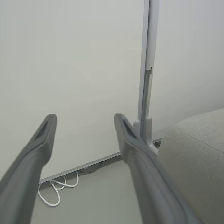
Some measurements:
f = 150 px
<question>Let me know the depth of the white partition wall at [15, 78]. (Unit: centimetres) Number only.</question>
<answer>46.3</answer>
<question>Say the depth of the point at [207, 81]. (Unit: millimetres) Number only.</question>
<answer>1001</answer>
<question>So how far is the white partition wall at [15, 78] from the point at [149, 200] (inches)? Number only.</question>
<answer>21.4</answer>
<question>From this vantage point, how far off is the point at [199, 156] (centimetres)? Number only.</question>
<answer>46.8</answer>
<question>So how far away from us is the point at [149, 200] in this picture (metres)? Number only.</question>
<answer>0.061</answer>
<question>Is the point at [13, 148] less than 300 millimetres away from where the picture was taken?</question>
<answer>No</answer>
